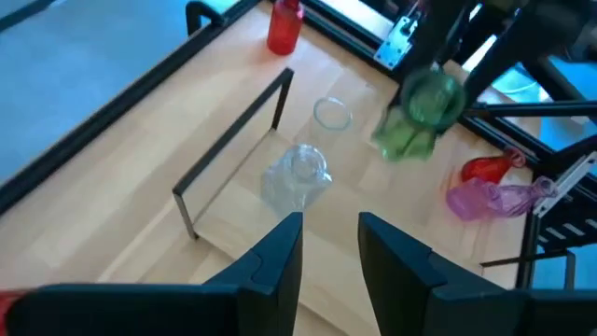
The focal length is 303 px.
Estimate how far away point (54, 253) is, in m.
0.380
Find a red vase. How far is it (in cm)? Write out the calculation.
Pixel: (284, 26)
Opposite edges: (270, 24), (299, 29)
Span in the image = √((299 − 270)² + (29 − 24)²) = 29 px
Actual span ≈ 5.7 cm
Distance from the camera = focal length × actual span ÷ span in the image = 303 × 5.7 ÷ 29 = 59.6 cm
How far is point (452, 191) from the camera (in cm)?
55.6
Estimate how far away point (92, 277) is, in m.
0.379
